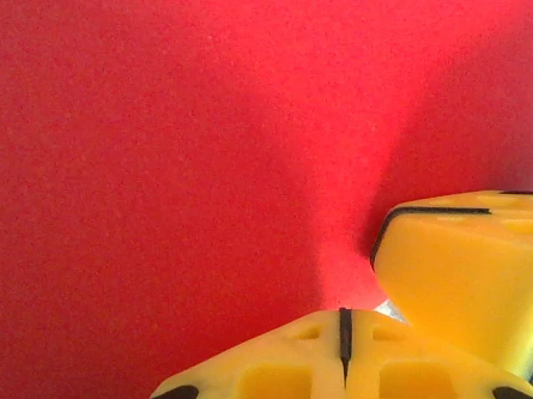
[request] Say how far the tool tip is from the red sheet near (248, 89). Use centimeters.
[reply] 5.2
